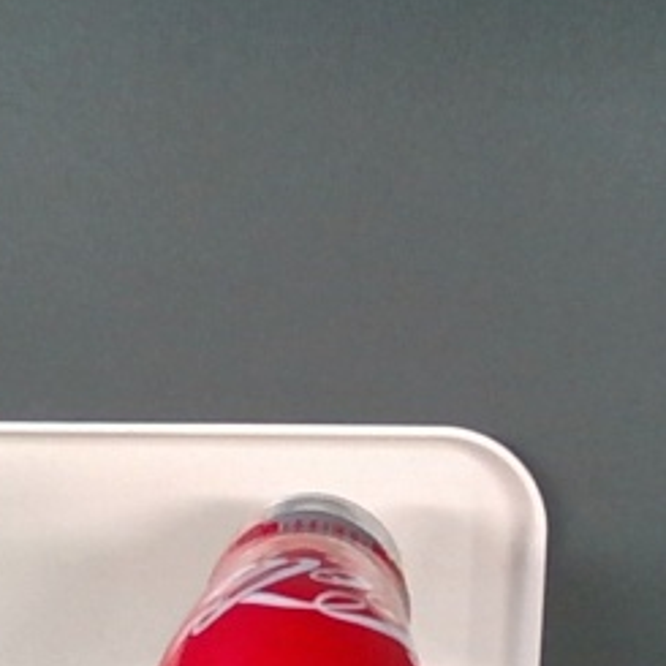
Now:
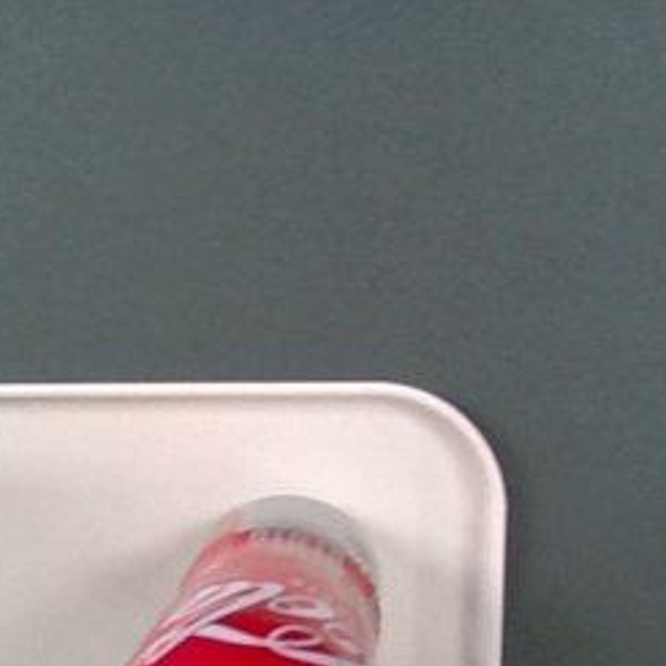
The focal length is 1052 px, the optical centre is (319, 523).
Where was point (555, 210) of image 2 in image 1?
[590, 284]
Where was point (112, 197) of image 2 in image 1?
[225, 269]
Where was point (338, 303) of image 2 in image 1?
[409, 358]
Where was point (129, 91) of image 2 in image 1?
[241, 184]
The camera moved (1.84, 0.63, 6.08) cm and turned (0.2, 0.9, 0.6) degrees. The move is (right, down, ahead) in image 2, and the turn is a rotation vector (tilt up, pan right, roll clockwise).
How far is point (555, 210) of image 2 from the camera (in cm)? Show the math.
Match in image 1: (590, 284)
Lens distortion: small
Corrected for the turn = (590, 284) rotated by (-0.2, -0.9, -0.6) degrees = (570, 286)
Parallax in y = 286 - 210 = 76 px
Pixels from centre = 286 - 523 = -237 px
Depth = (focal length * move down - pixels from centre * move ahead) / parallax = (1052 * 0.63 - (-237) * 6.08) / 76 = (662.76 - (-1440.96)) / 76 = 2103.72 / 76 = 27.7 cm
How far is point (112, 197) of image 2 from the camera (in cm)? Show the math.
Match in image 1: (225, 269)
Lens distortion: small
Corrected for the turn = (225, 269) rotated by (-0.2, -0.9, -0.6) degrees = (206, 274)
Parallax in x = 206 - 112 = 94 px
Pixels from centre = 206 - 319 = -113 px
Depth = (focal length * move right - pixels from centre * move ahead) / parallax = (1052 * 1.84 - (-113) * 6.08) / 94 = (1935.68 - (-687.04)) / 94 = 2622.72 / 94 = 27.9 cm
